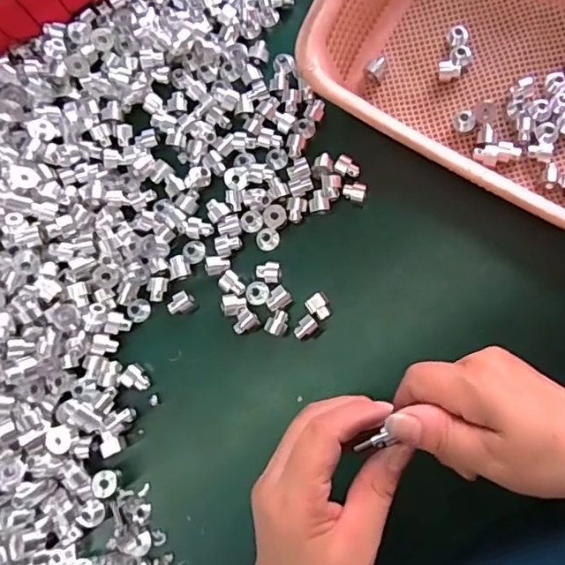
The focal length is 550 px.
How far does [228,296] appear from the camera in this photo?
0.407 meters

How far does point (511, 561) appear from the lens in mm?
298

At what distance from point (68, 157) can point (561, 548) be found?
1.374 ft

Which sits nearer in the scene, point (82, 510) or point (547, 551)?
point (547, 551)

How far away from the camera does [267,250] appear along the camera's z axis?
0.415m

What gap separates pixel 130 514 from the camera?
41.1 cm

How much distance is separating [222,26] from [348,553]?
0.382 meters

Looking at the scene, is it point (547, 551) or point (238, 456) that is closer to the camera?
point (547, 551)

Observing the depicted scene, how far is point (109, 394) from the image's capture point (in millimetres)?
416

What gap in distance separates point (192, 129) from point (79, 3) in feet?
0.469

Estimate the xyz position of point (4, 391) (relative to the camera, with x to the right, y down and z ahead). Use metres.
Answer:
(-0.180, 0.069, 0.413)

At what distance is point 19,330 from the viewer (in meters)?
0.417

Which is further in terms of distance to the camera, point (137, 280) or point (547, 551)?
point (137, 280)

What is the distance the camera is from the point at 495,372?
0.288 meters

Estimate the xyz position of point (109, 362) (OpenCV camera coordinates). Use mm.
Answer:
(-118, 53, 424)

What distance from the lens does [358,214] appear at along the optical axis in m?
0.405

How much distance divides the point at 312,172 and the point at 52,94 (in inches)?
8.56

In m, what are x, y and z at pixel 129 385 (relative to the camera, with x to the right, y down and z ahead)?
(-0.101, 0.068, 0.414)

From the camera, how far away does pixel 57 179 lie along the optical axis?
0.443m

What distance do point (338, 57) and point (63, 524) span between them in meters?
0.368

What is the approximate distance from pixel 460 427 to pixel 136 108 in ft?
1.105
